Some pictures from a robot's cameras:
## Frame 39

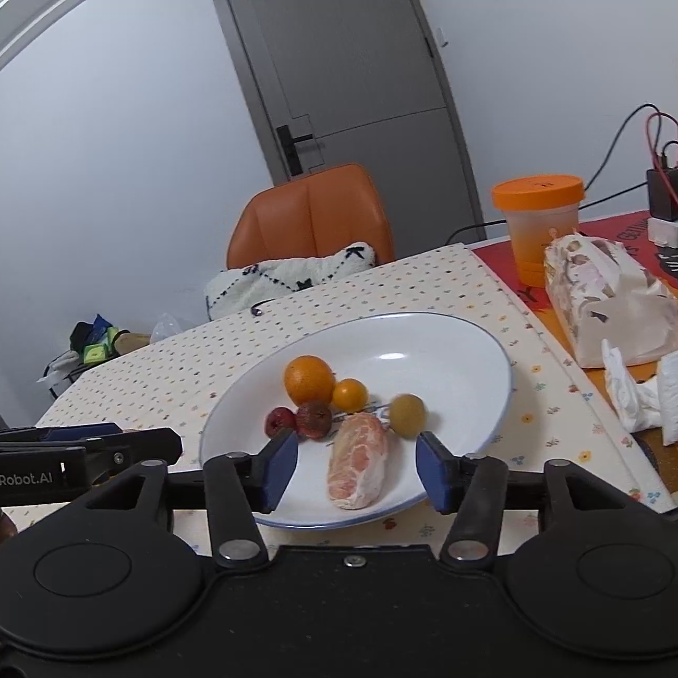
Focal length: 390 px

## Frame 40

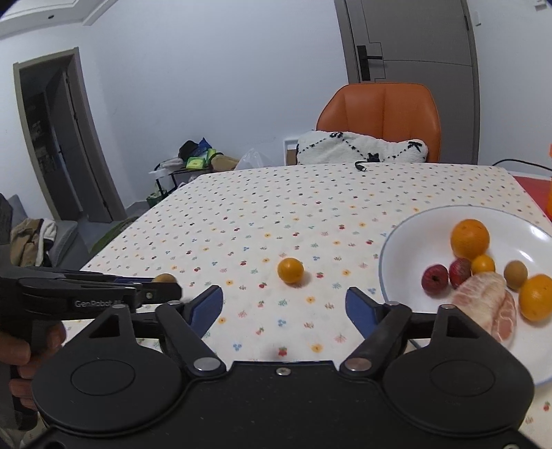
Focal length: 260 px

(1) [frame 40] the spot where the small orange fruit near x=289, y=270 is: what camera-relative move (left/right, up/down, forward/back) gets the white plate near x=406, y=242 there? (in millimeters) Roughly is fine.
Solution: 106 to the left, 26 down and 19 forward
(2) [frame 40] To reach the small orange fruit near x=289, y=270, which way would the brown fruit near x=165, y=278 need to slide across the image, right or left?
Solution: right
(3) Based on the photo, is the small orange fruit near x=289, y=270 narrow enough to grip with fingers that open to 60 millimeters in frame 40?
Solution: Yes.
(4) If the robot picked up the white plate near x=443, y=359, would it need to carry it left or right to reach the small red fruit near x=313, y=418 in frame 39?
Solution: left
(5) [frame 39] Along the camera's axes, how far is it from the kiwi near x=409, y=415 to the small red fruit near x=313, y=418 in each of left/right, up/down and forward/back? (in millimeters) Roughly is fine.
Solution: 61 to the left, 6 down and 22 forward
